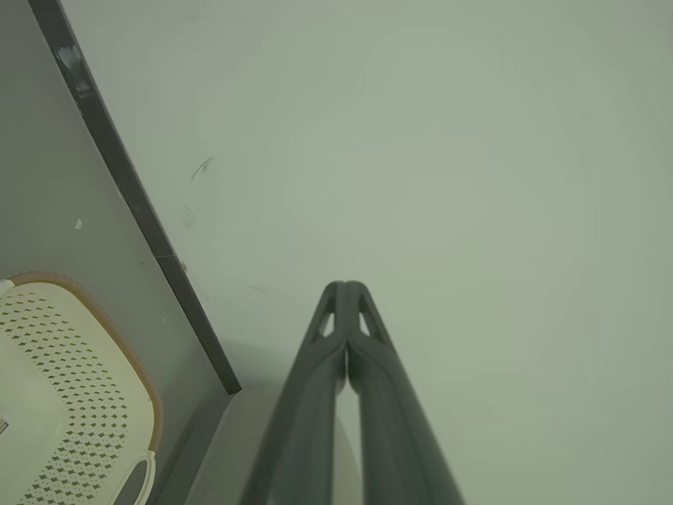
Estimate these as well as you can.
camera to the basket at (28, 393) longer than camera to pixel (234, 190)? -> no
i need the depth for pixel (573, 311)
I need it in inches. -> 23.6in
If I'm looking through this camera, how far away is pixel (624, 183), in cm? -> 46.7cm
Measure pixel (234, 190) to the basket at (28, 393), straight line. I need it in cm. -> 39.2cm
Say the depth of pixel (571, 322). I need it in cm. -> 61.4cm
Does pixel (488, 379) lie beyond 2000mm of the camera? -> no
